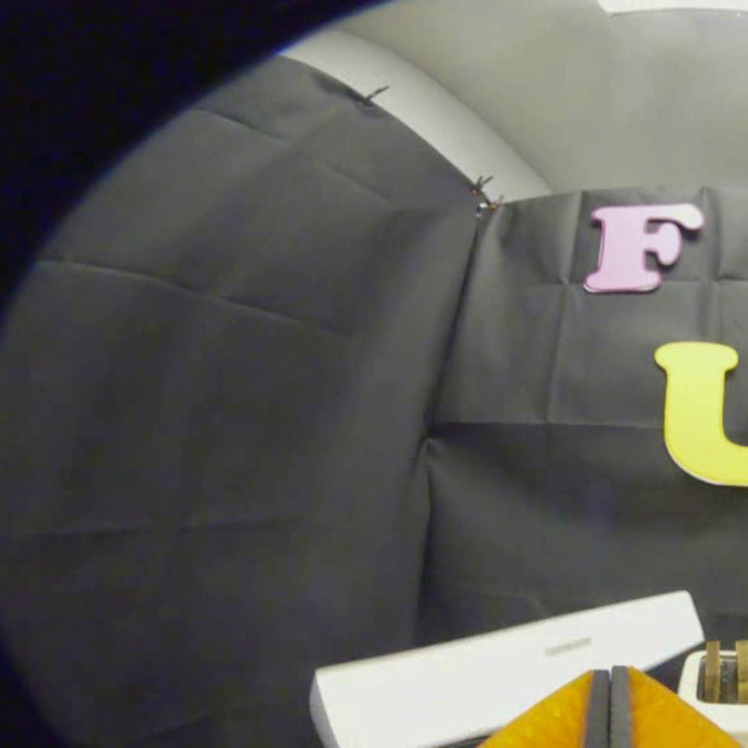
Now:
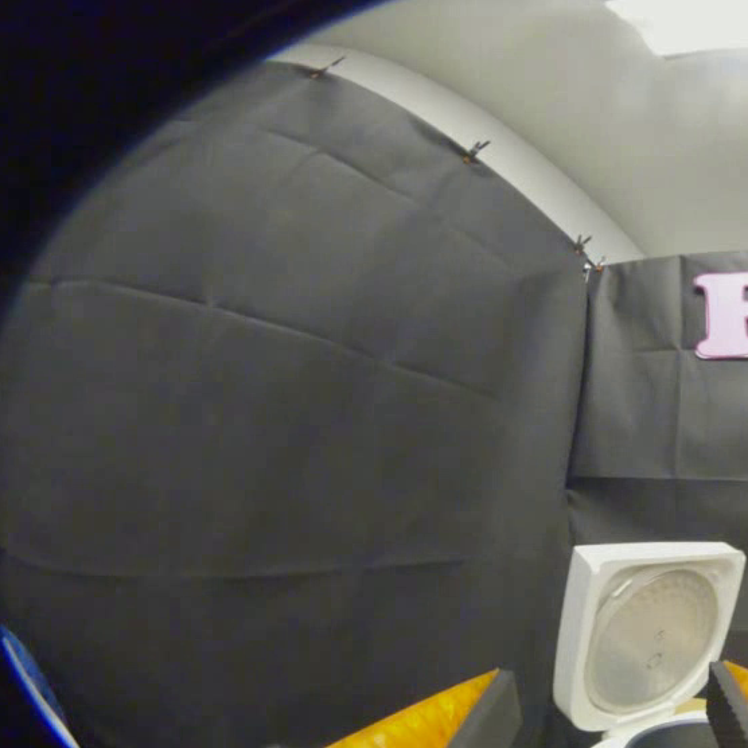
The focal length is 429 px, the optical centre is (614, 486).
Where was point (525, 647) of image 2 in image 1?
[369, 624]
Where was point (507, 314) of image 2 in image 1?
[372, 245]
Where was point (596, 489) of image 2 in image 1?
[462, 437]
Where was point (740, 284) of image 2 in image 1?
[643, 217]
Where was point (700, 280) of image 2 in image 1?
[599, 213]
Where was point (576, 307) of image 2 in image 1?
[459, 244]
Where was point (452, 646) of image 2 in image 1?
[289, 621]
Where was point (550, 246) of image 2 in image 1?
[440, 183]
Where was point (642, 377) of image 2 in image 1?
[520, 313]
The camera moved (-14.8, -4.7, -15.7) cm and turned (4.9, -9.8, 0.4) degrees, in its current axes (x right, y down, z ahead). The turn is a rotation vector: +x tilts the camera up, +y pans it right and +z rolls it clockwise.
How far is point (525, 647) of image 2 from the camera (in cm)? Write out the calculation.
In image 1: (369, 624)
Lens distortion: too large to triangulate
Depth by eye ≈ 102.1 cm
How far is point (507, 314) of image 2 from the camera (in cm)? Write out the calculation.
In image 1: (372, 245)
Lens distortion: too large to triangulate
Depth by eye ≈ 101.7 cm
